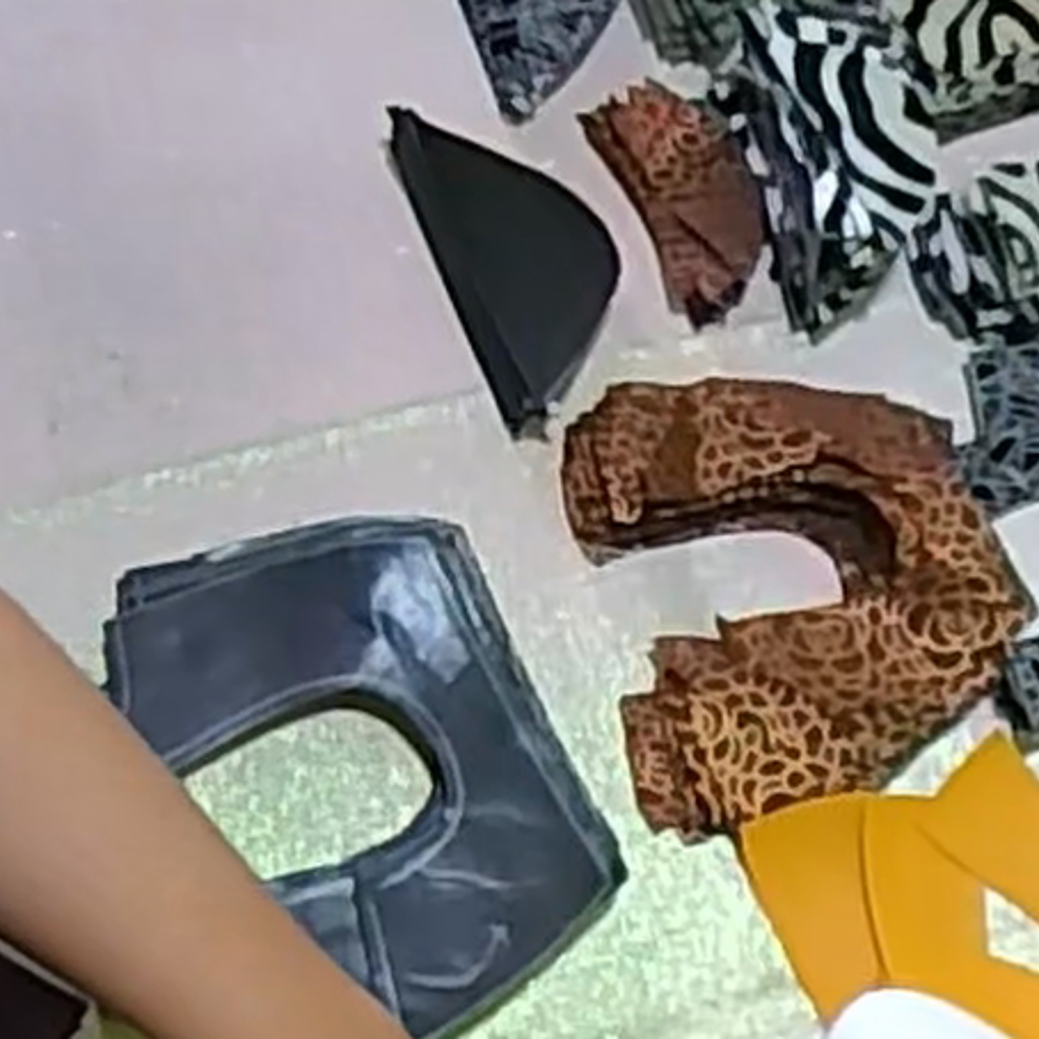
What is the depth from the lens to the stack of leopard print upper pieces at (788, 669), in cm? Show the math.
Edges: (585, 556), (1009, 558)
True span across the view ≈ 16.0 cm
Span in the image = √((1009 - 585)² + (558 - 556)²) = 424 px
Focal length ≈ 1720 px
Distance = focal length · true span / span in the image = 1720 · 16.0 / 424 = 64.9 cm
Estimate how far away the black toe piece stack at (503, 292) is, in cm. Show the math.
Edges: (398, 107), (538, 428)
True span across the view ≈ 14.6 cm
Span in the image = √((538 - 398)² + (428 - 107)²) = 350 px
Distance = focal length · true span / span in the image = 1720 · 14.6 / 350 = 71.7 cm
